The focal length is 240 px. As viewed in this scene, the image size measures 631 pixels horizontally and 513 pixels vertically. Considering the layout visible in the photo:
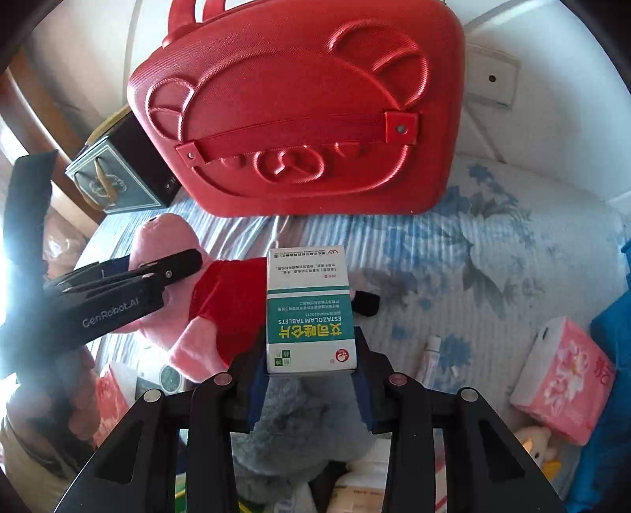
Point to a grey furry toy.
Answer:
(292,426)

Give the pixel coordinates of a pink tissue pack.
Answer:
(564, 379)

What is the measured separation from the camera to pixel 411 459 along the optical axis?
1.61 inches

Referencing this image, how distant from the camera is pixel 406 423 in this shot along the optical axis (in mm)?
53

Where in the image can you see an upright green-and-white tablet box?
[310, 312]

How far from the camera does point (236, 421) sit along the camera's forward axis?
0.193 ft

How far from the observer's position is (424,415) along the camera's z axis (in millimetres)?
54
